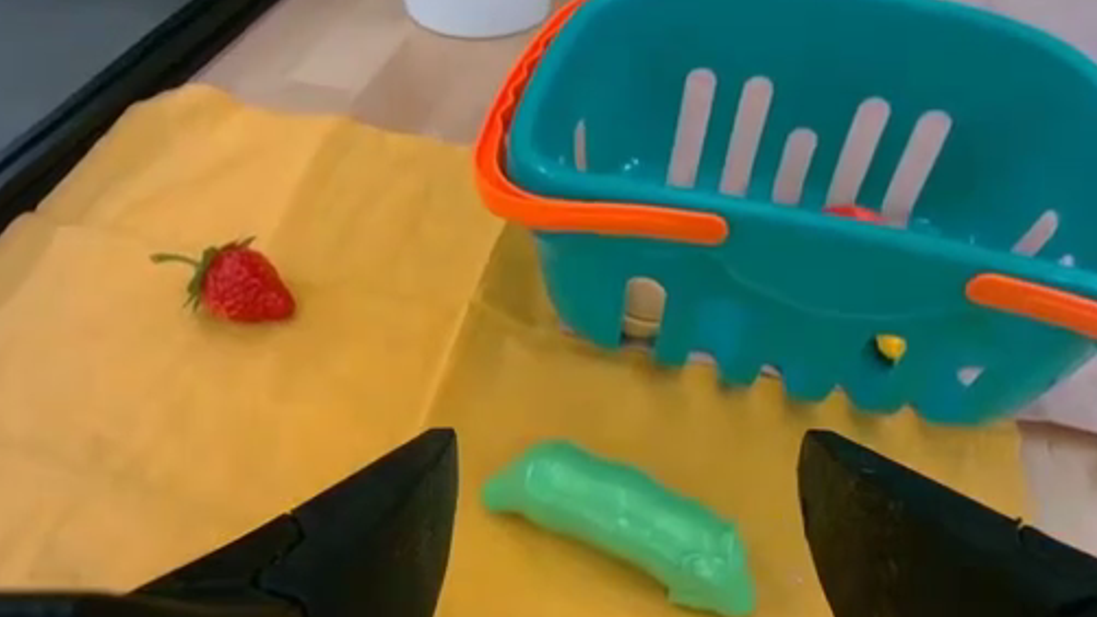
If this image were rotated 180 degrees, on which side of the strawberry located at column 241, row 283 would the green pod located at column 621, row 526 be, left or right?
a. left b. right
a.
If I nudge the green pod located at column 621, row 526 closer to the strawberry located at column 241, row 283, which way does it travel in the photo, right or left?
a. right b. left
b.
